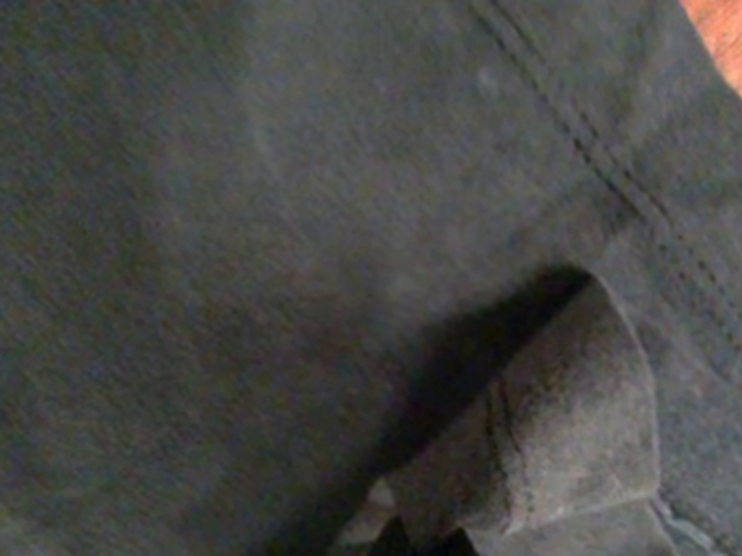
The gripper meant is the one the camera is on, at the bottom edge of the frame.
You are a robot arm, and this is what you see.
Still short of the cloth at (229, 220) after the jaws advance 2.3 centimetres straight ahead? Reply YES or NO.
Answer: YES
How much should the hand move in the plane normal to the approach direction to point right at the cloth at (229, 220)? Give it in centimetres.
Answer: Left: 3.7 centimetres, then up: 4.2 centimetres
